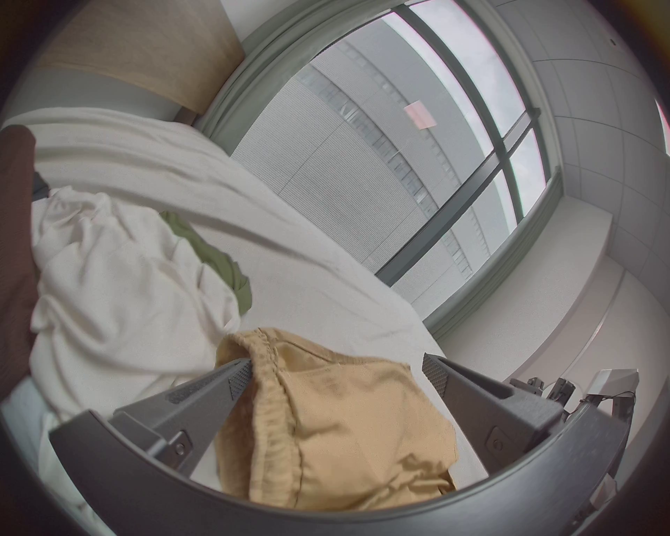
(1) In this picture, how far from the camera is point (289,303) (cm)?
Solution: Depth: 28.8 cm.
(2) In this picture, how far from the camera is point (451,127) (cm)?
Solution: Depth: 98.7 cm.
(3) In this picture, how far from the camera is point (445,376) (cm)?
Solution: Depth: 6.8 cm.
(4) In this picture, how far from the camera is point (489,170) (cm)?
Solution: Depth: 106.7 cm.
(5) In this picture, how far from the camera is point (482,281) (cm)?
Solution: Depth: 145.7 cm.
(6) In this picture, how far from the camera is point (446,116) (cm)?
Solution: Depth: 94.1 cm.
